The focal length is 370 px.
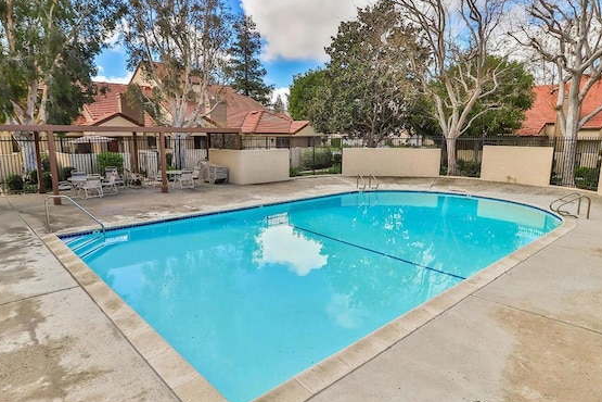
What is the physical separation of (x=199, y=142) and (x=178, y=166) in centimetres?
644

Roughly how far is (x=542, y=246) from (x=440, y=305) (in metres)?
3.64

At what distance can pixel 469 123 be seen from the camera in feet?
59.3

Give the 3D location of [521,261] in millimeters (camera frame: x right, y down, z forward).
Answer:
(3515, 965, 5923)

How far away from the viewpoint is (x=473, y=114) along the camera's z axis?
19491 millimetres

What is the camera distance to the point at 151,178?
1428 cm

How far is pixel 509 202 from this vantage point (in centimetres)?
1225

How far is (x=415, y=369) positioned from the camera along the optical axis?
3113 mm

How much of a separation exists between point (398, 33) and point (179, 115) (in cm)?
1126

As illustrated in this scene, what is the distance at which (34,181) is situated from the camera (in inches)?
544

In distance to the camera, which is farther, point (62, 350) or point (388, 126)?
point (388, 126)

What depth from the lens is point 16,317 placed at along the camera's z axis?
3.95 m

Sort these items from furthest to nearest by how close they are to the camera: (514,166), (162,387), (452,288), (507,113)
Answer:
(507,113)
(514,166)
(452,288)
(162,387)

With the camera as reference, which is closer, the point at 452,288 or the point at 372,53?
the point at 452,288

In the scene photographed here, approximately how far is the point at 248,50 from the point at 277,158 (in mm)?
24338

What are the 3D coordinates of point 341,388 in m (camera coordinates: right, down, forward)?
(0.32, 1.48, 2.88)

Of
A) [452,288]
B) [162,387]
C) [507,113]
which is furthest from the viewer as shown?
[507,113]

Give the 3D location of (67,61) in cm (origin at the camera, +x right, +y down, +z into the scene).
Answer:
(-908, -542, 1444)

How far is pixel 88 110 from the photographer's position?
74.8 ft

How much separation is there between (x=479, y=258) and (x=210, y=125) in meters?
20.8

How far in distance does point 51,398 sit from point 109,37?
17.7 m

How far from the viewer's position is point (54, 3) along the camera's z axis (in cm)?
1336
